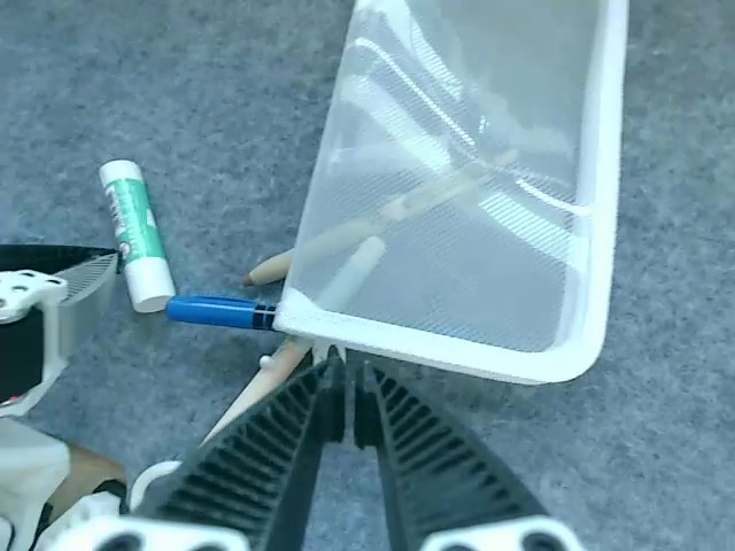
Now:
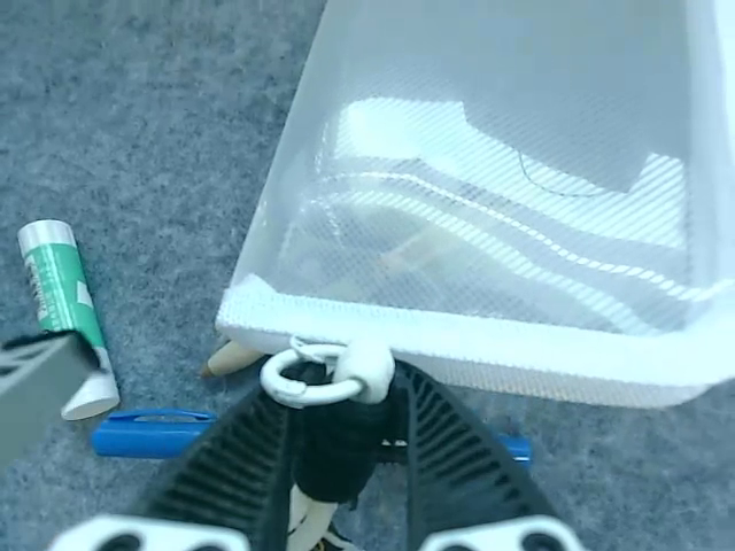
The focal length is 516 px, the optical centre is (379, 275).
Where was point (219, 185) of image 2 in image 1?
[262, 145]
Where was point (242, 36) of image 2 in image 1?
[285, 33]
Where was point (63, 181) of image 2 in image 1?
[133, 134]
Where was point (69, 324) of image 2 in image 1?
[141, 238]
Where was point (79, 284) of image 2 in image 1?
[148, 211]
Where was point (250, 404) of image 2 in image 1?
on the gripper
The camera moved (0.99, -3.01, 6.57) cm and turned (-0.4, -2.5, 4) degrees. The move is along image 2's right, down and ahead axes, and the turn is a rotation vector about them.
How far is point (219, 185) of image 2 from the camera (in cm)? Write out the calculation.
Match in image 1: (262, 145)
Lens distortion: small
Corrected for the turn = (262, 145) rotated by (0.4, 2.5, -4) degrees = (276, 150)
Parallax in x = 276 − 219 = 57 px
Pixels from centre = 276 − 379 = -103 px
Depth = (focal length × move right − pixels from centre × move ahead) ÷ parallax = (516 × 0.99 − (-103) × 6.57) ÷ 57 = (510.84 − (-676.71)) ÷ 57 = 1187.55 ÷ 57 = 20.8 cm
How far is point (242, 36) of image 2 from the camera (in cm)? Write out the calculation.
Match in image 1: (285, 33)
Lens distortion: small
Corrected for the turn = (285, 33) rotated by (0.4, 2.5, -4) degrees = (291, 37)
Parallax in x = 291 − 242 = 49 px
Pixels from centre = 291 − 379 = -88 px
Depth = (focal length × move right − pixels from centre × move ahead) ÷ parallax = (516 × 0.99 − (-88) × 6.57) ÷ 49 = (510.84 − (-578.16)) ÷ 49 = 1089 ÷ 49 = 22.2 cm
